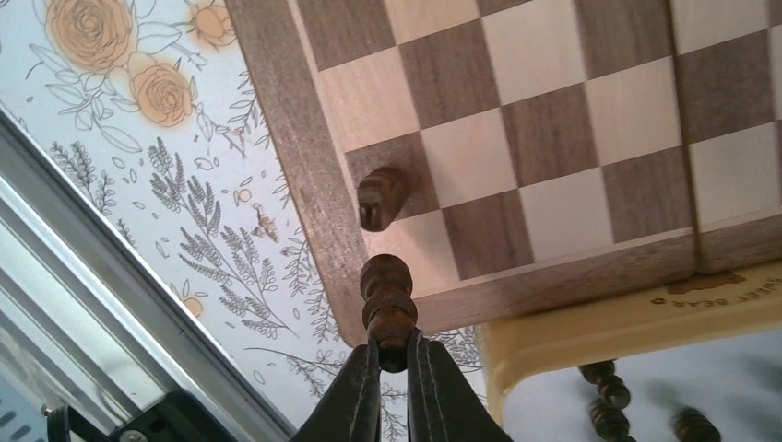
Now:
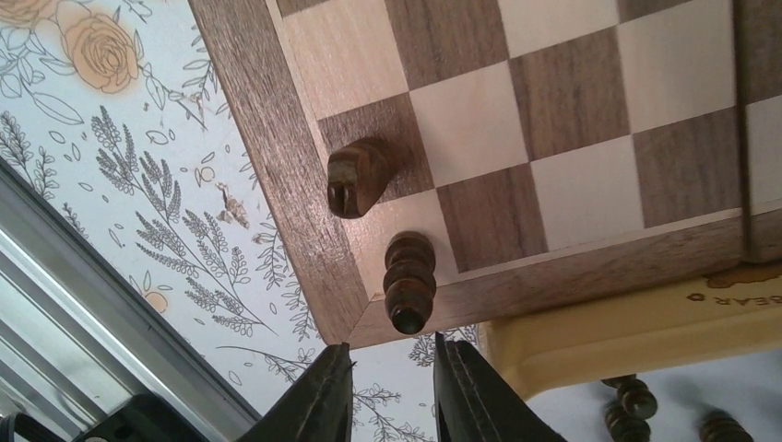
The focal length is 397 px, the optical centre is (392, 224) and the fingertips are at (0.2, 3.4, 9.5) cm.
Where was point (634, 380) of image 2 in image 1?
[612, 376]
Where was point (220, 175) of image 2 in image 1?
[256, 196]
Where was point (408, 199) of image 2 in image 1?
[418, 217]
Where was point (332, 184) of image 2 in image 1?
[362, 205]
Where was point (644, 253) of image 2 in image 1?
[614, 264]
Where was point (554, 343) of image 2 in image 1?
[540, 339]
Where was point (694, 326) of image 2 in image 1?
[654, 323]
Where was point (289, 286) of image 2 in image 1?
[311, 294]
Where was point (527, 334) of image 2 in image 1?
[518, 333]
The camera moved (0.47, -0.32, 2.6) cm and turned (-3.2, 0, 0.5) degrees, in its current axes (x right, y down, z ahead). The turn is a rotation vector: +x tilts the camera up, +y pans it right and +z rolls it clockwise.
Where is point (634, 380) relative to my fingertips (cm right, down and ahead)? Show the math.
Same point in image 1: (612, 376)
Lens distortion: small
Without the rotation = (612, 376) rotated by (3.2, 0, -0.5) degrees = (609, 349)
Shift in y = 349 - 380 = -31 px
Pixels from centre = 349 - 224 = 125 px
Depth = (focal length * move down - pixels from centre * move ahead) / shift = (397 * (-0.32) - 125 * 2.6) / (-31) = (-127.04 - 325) / (-31) = -452.04 / (-31) = 14.6 cm
Right of the camera = (x - centre x) * depth / focal length = (634 - 392) * 14.6 / 397 = 8.9 cm
Down from the camera = (y - centre y) * depth / focal length = (380 - 224) * 14.6 / 397 = 5.7 cm
Offset = (right, down, depth) - fingertips = (8.9, 5.7, 14.6) - (0.2, 3.4, 9.5) = (8.7, 2.3, 5.1) cm
Would closing now pinch that exact spot? no
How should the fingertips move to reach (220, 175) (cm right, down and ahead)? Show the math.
Same point in image 1: (256, 196)
Lens distortion: small
Without the rotation = (256, 196) rotated by (3.2, 0, -0.5) degrees = (255, 175)
Shift in x = 255 - 220 = 35 px
Pixels from centre = 255 - 392 = -137 px
Depth = (focal length * move right - pixels from centre * move ahead) / shift = (397 * 0.47 - (-137) * 2.6) / 35 = (186.59 - (-356.2)) / 35 = 542.79 / 35 = 15.5 cm
Right of the camera = (x - centre x) * depth / focal length = (220 - 392) * 15.5 / 397 = -6.7 cm
Down from the camera = (y - centre y) * depth / focal length = (175 - 224) * 15.5 / 397 = -1.9 cm
Offset = (right, down, depth) - fingertips = (-6.7, -1.9, 15.5) - (0.2, 3.4, 9.5) = (-6.9, -5.3, 6.0) cm
Would closing now pinch that exact spot? no
